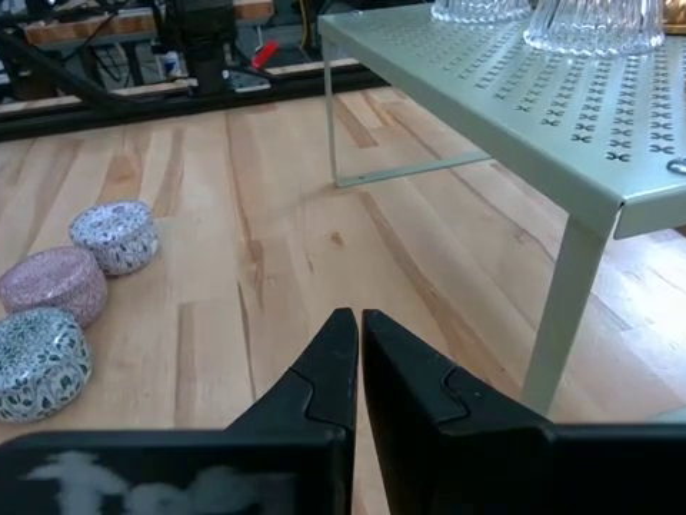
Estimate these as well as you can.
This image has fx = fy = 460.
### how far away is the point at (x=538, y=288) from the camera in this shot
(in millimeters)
Roughly 327 millimeters.

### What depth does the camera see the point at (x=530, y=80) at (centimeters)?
Roughly 20.9 centimeters.

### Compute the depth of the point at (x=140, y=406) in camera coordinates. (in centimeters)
Roughly 26.0 centimeters.

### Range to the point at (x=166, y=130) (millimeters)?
Roughly 599 millimeters.

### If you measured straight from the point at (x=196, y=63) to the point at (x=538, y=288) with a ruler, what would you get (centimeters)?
Roughly 53.5 centimeters.

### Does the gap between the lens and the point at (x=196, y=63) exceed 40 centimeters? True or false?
True.

